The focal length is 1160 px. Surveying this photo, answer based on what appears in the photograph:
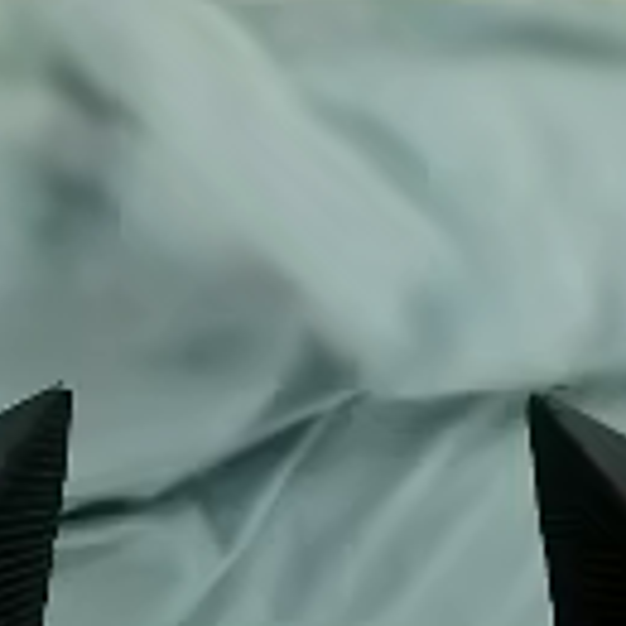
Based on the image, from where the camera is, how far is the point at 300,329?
0.398 metres

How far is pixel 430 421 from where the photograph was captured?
1.383ft

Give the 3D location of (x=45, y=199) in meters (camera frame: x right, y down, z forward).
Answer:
(-0.083, -0.035, 0.358)

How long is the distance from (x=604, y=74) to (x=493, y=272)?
0.105 m

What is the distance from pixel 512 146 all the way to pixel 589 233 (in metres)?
0.049

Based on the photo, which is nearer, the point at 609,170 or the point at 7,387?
the point at 7,387

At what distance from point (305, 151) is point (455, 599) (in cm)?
17.0

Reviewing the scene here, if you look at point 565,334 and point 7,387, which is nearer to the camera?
point 7,387

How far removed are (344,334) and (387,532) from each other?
0.071 meters

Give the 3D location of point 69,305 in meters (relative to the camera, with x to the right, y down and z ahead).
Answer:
(-0.075, -0.002, 0.359)

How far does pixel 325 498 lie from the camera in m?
0.398

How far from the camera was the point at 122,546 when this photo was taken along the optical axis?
362 millimetres

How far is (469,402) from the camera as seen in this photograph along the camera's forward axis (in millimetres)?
431

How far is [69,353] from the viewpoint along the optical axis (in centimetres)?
35.8

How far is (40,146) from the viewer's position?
0.359 m

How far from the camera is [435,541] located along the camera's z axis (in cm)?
41.9

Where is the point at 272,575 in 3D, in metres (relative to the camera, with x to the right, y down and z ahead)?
(-0.014, 0.087, 0.387)

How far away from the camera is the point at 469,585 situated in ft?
1.396

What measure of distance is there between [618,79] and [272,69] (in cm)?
16.3

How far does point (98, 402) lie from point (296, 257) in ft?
0.280

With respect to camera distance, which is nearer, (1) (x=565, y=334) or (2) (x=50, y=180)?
(2) (x=50, y=180)
